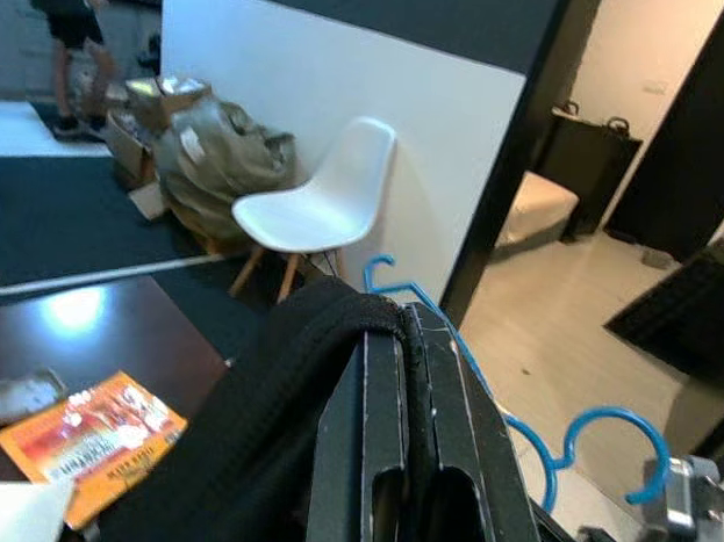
Operator: closest to cam between the black cloth seen at (280, 396) and the orange booklet seen at (94, 436)?
A. the black cloth
B. the orange booklet
Robot: A.
Operator: What's the range from the camera to point (539, 82)?
A. 61.5 cm
B. 122.0 cm
Robot: B.
Operator: How far away from the viewer does point (544, 23) sit?
A. 270.7 cm
B. 177.1 cm
C. 115.9 cm
D. 413.6 cm
Robot: C.
